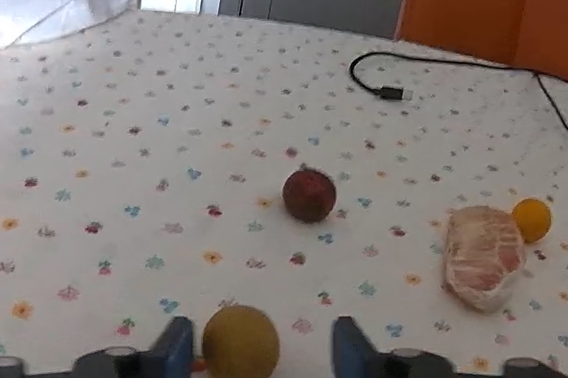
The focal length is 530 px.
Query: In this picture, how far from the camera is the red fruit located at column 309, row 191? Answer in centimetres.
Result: Depth: 24.5 cm.
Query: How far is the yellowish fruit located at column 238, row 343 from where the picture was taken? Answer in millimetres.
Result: It's 152 mm away.
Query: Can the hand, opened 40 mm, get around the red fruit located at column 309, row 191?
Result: Yep
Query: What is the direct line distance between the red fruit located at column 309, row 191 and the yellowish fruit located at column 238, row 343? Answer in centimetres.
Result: Somewhere around 10.8 cm.
